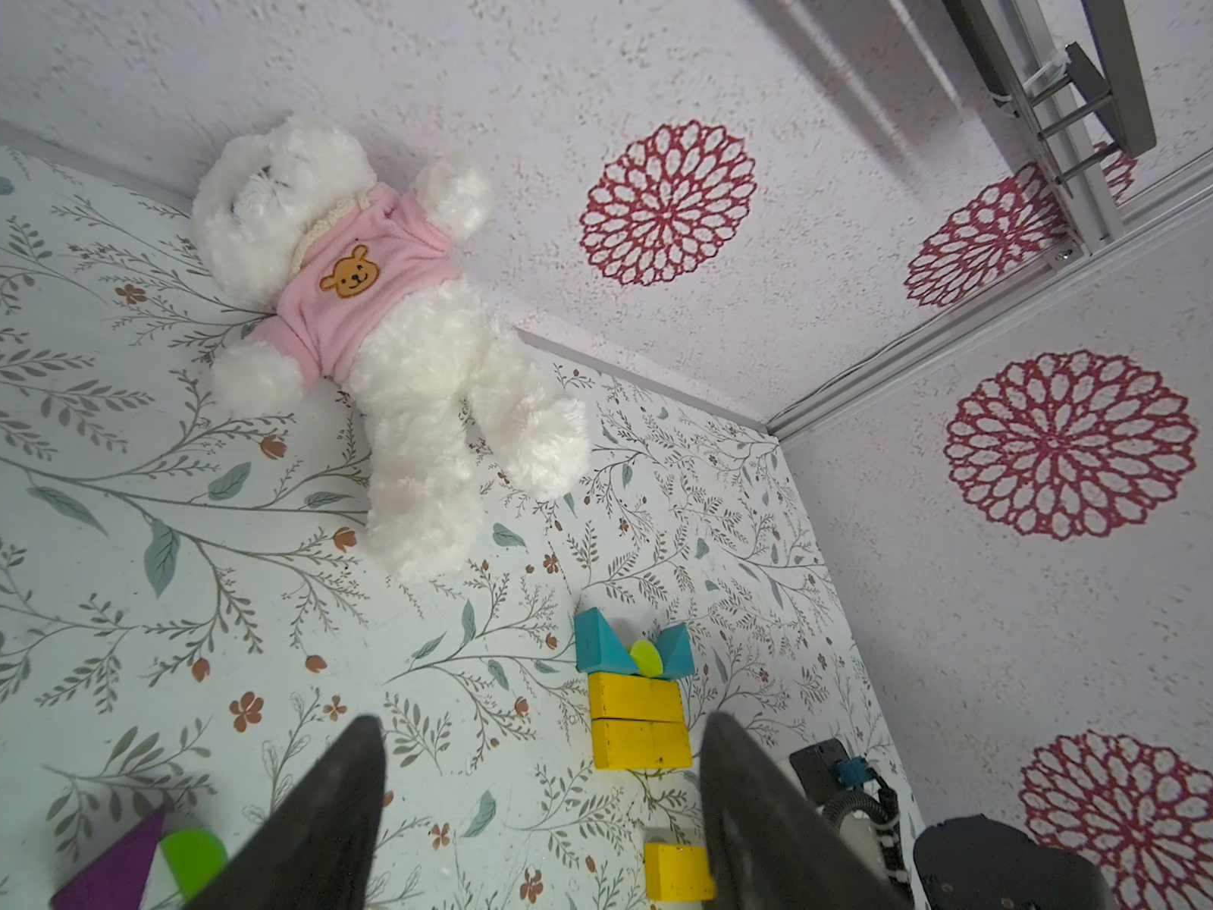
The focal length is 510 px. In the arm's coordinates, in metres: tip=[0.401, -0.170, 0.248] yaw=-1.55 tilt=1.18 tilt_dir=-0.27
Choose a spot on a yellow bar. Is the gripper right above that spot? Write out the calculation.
Yellow bar: at (622, 696)
Going straight down, the gripper lands at: (275, 800)
Error right in the image ≈ 0.225 m
Error up in the image ≈ 0.068 m
Image right, in the arm's axes = (cos(yaw), sin(yaw)) = (cos(-1.55), sin(-1.55)) = (0.021, -1.000)
Image up, in the arm's axes = (-sin(yaw), cos(yaw)) = (1.000, 0.021)
Move = error right * image right + error up * image up = 0.225 * (0.021, -1.000) + 0.068 * (1.000, 0.021) = (0.073, -0.224) m
Target = tip + move = (0.401, -0.170) + (0.073, -0.224) = (0.474, -0.394) m
Length of the move = sqrt(0.073^2 + (-0.224)^2) = 0.236 m
Lined up (within 0.02 m)? 0.236 >= 0.02, so no
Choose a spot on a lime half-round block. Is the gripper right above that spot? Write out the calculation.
Lime half-round block: at (643, 652)
Going straight down, the gripper lands at: (275, 800)
Error right in the image ≈ 0.243 m
Error up in the image ≈ 0.100 m
Image right, in the arm's axes = (cos(yaw), sin(yaw)) = (cos(-1.55), sin(-1.55)) = (0.021, -1.000)
Image up, in the arm's axes = (-sin(yaw), cos(yaw)) = (1.000, 0.021)
Move = error right * image right + error up * image up = 0.243 * (0.021, -1.000) + 0.100 * (1.000, 0.021) = (0.105, -0.241) m
Target = tip + move = (0.401, -0.170) + (0.105, -0.241) = (0.506, -0.411) m
Length of the move = sqrt(0.105^2 + (-0.241)^2) = 0.263 m
Lined up (within 0.02 m)? 0.263 >= 0.02, so no
